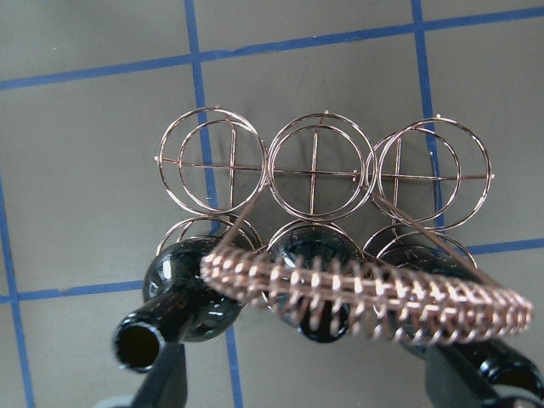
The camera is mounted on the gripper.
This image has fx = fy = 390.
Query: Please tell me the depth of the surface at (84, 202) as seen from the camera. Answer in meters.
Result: 0.438 m.
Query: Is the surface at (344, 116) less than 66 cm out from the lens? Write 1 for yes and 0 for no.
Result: 1
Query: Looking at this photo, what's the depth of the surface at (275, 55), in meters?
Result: 0.416 m.
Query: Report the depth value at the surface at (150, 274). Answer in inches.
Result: 10.7 in.
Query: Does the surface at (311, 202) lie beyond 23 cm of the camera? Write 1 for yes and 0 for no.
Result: 1
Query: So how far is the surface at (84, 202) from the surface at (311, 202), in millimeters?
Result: 252 mm.
